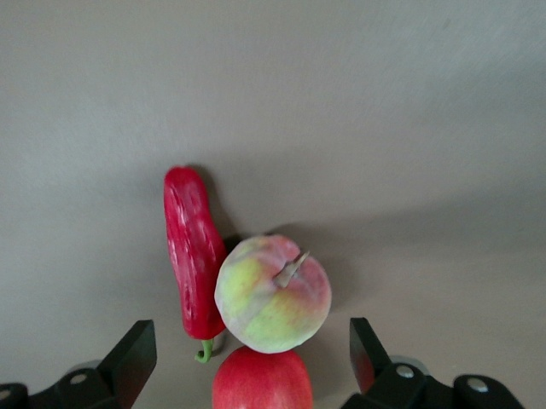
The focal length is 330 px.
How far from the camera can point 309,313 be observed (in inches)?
8.50

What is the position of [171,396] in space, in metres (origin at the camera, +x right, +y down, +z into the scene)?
(-0.103, 0.189, 0.324)

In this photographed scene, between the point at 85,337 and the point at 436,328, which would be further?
the point at 85,337

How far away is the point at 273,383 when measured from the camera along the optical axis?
0.776ft

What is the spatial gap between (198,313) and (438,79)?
0.232 meters

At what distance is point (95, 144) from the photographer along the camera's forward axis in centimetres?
27.0

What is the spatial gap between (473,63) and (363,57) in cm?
7.1

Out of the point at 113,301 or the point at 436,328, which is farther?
the point at 113,301

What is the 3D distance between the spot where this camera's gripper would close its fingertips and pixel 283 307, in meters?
0.050

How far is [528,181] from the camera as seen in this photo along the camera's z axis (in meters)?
0.225

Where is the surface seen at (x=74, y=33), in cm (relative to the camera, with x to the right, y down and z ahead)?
(-15.3, -13.1, 24.9)

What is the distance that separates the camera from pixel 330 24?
0.221 metres

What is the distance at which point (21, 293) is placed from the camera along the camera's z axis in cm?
32.2

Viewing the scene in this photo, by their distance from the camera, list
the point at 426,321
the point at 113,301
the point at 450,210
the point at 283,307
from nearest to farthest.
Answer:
the point at 283,307 → the point at 450,210 → the point at 426,321 → the point at 113,301

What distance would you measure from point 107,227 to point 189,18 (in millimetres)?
183

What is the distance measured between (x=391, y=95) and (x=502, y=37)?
7.4cm

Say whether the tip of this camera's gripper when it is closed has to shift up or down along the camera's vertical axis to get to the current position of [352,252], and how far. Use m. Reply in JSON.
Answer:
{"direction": "up", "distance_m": 0.023}

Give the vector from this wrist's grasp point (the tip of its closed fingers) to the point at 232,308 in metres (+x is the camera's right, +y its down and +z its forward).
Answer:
(-0.017, 0.007, 0.051)

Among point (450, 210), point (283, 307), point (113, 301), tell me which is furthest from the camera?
point (113, 301)

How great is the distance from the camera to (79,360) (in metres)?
0.332

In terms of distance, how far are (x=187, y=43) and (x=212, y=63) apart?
0.077 feet

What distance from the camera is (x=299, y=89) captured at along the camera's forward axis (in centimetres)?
23.5

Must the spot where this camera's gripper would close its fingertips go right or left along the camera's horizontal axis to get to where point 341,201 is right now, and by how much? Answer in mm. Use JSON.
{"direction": "right", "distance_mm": 61}

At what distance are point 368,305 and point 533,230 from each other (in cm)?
13.1

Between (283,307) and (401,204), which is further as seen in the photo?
(401,204)

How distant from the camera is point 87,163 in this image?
275mm

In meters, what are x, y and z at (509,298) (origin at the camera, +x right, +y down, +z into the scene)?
(0.178, 0.071, 0.248)
